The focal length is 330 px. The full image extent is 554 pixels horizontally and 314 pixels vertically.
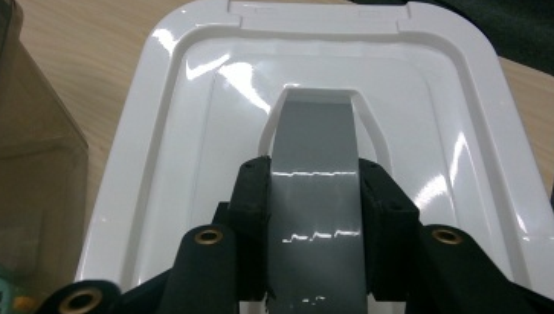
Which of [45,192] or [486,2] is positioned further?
[486,2]

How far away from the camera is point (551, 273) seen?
93 mm

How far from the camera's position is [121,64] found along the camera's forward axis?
341 mm

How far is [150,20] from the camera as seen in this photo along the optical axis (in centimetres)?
37.6

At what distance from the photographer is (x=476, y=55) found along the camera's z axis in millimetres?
155

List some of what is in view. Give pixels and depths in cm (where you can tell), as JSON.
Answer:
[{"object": "grey handle", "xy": [315, 168]}, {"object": "bin wall", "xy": [9, 131], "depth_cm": 17.7}]

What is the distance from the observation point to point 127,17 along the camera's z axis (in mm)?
379

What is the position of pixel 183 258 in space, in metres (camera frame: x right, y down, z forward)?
(-0.017, 0.019, 0.062)

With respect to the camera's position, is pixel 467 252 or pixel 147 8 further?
pixel 147 8

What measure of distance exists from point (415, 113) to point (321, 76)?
46 mm

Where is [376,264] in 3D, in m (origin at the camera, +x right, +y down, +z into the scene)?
(0.023, 0.024, 0.075)

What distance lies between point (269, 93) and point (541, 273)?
11.5 cm

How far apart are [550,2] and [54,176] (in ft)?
6.18

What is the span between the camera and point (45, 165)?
21.0 centimetres

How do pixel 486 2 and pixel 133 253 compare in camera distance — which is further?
pixel 486 2

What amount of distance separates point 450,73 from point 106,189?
0.520ft

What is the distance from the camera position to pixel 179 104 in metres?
0.15

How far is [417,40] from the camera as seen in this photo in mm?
166
